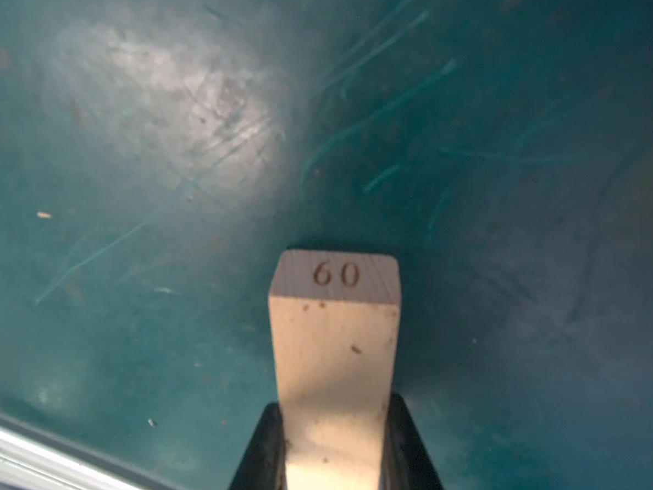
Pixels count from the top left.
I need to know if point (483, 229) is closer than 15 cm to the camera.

yes

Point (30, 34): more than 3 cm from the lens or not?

yes

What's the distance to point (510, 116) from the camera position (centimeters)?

6.3 cm

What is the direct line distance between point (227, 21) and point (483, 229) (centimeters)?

6.0 cm

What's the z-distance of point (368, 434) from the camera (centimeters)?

8.6 cm

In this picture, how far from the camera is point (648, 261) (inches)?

3.0 in

